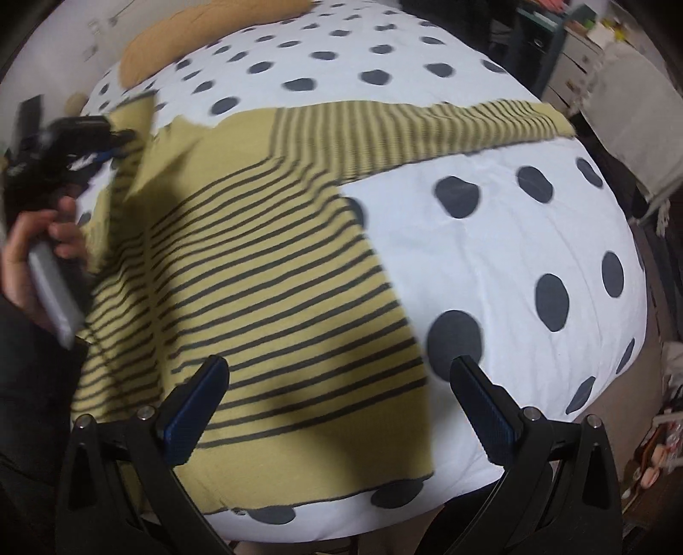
Q: Find the spotted bed and give the pixel.
A: 512,239
Q: Is point 386,356 out past 50 centimetres from the camera? Answer yes or no.
A: no
